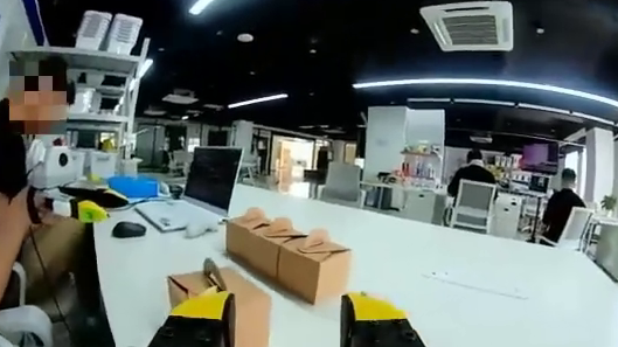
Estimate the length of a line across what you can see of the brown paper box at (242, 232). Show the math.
Actual size ~ 12.7 cm
Endpoints: (231, 254), (256, 207)
Size in pixels = sqrt((256 - 231)**2 + (254 - 207)**2) = 53 px
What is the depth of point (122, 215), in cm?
70.5
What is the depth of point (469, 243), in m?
0.695
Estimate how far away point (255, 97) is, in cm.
534.5
